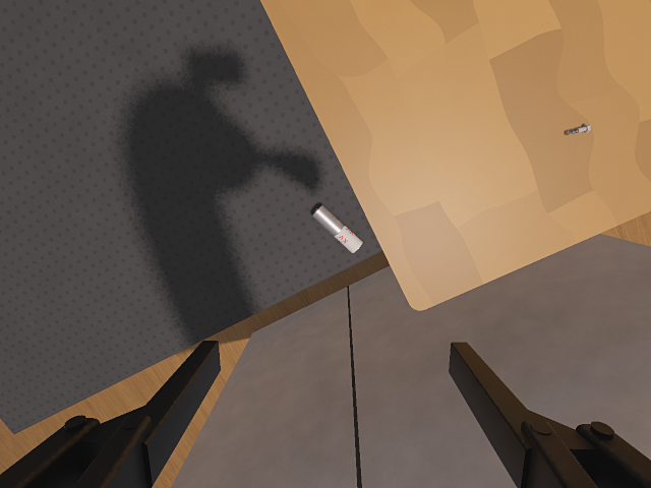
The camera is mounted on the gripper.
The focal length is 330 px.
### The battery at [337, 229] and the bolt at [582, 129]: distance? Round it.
about 0.28m

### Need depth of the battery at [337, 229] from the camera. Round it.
about 0.38m

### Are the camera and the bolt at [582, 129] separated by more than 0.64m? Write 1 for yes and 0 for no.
0

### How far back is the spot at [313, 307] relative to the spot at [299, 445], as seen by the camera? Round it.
about 0.63m

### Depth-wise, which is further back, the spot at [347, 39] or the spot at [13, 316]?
the spot at [13, 316]

